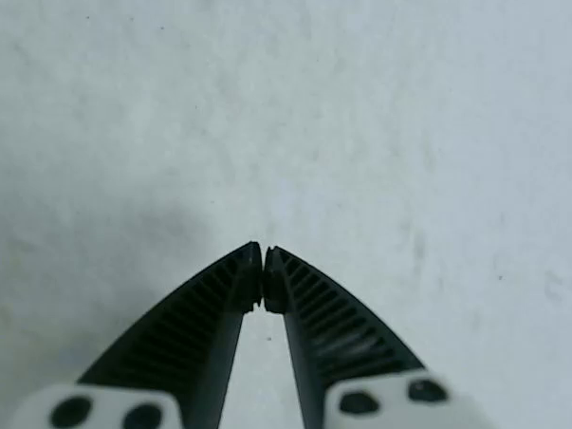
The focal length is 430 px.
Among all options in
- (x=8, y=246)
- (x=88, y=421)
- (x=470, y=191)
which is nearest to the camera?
(x=88, y=421)

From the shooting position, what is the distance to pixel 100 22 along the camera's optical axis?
15.1 cm

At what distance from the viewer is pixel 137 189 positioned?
15.0 cm

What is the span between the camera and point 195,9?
0.165m

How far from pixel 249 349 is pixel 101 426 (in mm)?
92

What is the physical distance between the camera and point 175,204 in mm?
155

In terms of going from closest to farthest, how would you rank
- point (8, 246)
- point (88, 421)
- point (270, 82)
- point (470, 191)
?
1. point (88, 421)
2. point (8, 246)
3. point (270, 82)
4. point (470, 191)

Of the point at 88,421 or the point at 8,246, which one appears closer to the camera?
the point at 88,421

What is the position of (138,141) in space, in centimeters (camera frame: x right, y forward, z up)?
(-5.2, 15.2, 2.6)

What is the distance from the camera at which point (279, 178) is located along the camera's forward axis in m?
0.172

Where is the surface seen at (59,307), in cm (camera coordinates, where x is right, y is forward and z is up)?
(-7.2, 13.7, -2.9)

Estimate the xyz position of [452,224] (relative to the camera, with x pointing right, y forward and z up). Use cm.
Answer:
(7.9, 20.7, -0.5)

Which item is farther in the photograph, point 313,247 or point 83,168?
point 313,247

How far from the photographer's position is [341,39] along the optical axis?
19.1 cm

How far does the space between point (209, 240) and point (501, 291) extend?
14.8 cm

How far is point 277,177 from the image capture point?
0.172 m

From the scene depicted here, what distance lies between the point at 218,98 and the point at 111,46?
0.041m

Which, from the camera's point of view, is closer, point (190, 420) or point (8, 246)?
point (190, 420)

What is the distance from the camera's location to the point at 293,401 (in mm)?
165

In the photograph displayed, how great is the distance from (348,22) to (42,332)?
172mm

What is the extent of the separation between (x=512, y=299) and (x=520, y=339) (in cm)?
2.0

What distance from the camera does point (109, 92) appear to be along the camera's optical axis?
0.490 ft

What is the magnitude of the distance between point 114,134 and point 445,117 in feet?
0.500
